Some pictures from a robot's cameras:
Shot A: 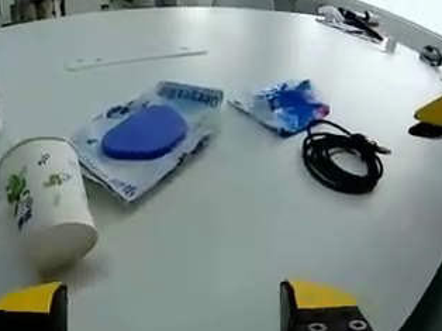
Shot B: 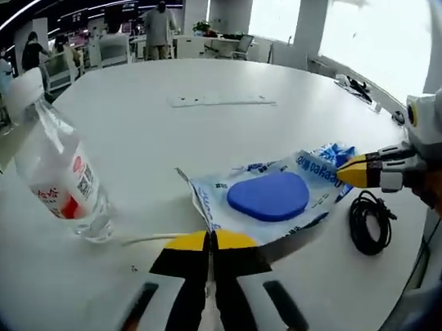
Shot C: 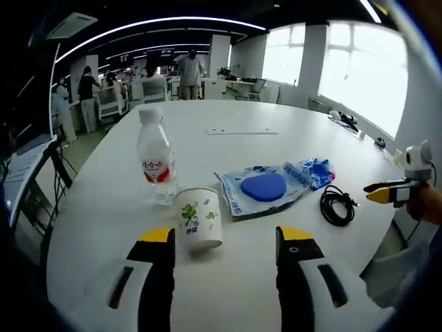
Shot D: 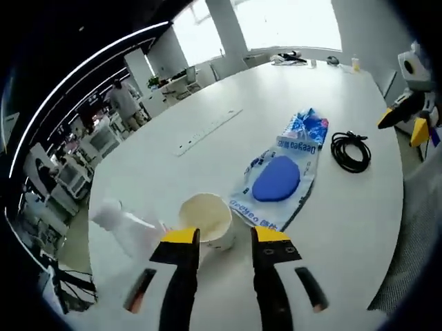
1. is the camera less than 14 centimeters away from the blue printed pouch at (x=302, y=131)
No
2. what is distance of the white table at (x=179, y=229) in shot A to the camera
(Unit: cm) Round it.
24 centimeters
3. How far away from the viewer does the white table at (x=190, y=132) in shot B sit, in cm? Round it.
31 centimeters
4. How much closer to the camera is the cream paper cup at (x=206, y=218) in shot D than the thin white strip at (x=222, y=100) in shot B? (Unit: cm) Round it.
22 centimeters
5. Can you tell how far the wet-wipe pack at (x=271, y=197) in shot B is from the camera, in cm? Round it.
20 centimeters
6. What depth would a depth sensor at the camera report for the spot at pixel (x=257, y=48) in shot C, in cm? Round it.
393 centimeters
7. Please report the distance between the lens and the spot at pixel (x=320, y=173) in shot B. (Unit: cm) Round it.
23 centimeters
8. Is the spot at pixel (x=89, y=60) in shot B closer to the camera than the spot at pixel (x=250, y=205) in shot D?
No
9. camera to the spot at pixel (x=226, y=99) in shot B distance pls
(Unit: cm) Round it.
43 centimeters
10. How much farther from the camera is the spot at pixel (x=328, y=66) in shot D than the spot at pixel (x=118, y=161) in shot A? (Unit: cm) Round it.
59 centimeters
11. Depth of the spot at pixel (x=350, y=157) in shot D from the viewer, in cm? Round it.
22 centimeters
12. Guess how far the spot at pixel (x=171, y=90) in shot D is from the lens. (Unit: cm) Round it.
312 centimeters
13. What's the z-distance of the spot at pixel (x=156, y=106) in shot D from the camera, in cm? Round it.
269 centimeters
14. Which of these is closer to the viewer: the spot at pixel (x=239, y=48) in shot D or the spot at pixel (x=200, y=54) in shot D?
The spot at pixel (x=239, y=48) in shot D
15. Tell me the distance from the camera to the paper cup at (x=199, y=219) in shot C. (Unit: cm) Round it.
18 centimeters
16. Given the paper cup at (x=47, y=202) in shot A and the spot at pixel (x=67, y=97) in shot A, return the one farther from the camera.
The spot at pixel (x=67, y=97) in shot A
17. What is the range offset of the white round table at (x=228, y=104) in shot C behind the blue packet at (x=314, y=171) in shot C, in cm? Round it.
56 centimeters
